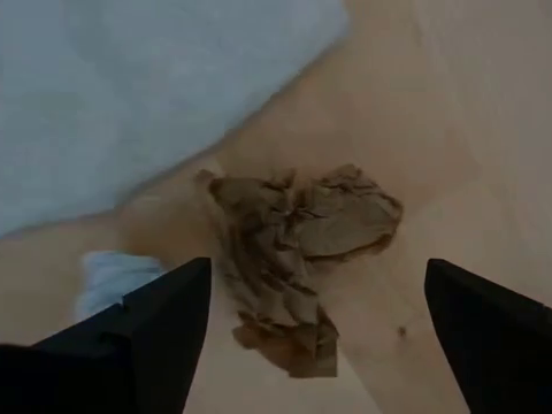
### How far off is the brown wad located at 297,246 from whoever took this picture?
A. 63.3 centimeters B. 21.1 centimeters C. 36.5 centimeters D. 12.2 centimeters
D

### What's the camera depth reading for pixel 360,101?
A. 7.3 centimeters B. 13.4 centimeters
B

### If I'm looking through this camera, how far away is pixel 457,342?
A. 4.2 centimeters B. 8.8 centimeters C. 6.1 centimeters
B

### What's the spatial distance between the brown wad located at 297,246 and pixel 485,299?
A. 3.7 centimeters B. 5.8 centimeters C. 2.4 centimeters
B

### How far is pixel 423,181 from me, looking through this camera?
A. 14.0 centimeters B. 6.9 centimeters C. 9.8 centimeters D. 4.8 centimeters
A

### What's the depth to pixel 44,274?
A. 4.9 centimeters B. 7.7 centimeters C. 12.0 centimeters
C

